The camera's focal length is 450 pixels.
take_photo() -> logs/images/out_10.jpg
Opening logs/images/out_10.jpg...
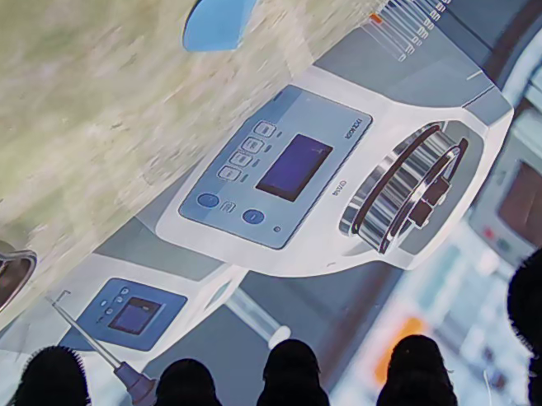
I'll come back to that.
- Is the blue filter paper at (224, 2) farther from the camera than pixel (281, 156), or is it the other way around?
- pixel (281, 156)
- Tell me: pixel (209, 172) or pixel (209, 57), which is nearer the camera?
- pixel (209, 57)
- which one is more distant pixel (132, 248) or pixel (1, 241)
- pixel (132, 248)
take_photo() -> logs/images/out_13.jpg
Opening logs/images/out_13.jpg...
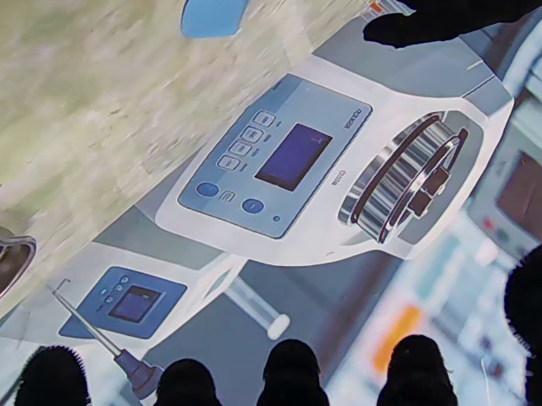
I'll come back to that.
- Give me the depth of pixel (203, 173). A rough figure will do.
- 67 cm
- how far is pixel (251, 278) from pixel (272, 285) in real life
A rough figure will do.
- 3 cm
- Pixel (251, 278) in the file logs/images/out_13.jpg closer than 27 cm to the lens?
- nope
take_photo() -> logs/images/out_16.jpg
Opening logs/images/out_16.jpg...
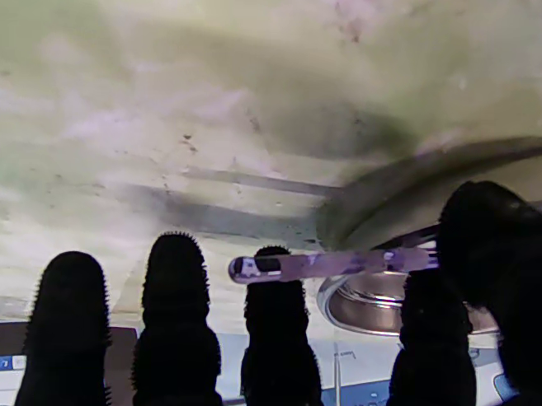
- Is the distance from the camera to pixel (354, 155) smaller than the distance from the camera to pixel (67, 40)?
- nope
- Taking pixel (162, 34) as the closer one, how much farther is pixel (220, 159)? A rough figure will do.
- 4 cm
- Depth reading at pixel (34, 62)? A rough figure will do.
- 10 cm
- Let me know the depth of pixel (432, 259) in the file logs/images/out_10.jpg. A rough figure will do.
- 73 cm
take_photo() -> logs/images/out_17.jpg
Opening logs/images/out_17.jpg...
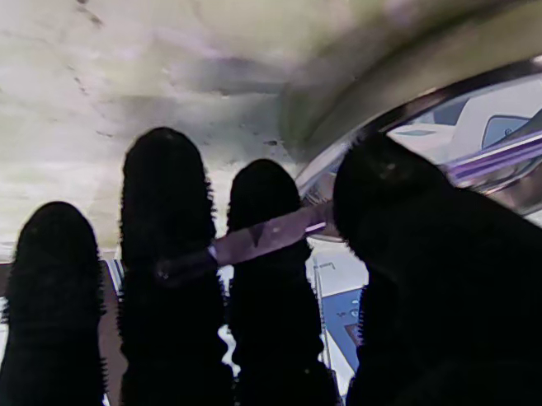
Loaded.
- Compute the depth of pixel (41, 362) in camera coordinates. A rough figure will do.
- 10 cm
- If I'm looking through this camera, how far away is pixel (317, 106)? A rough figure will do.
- 14 cm
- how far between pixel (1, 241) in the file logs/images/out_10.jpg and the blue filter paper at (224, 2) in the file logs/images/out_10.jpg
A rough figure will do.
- 20 cm
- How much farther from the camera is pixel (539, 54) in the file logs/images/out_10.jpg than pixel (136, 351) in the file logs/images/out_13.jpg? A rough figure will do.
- 49 cm
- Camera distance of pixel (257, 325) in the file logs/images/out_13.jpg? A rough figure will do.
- 61 cm
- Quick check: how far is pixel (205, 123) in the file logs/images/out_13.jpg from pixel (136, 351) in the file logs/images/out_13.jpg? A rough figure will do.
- 29 cm
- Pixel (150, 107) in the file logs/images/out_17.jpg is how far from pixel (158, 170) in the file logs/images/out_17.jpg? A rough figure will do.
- 4 cm
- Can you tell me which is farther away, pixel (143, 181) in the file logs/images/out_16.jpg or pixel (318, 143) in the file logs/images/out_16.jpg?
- pixel (143, 181) in the file logs/images/out_16.jpg
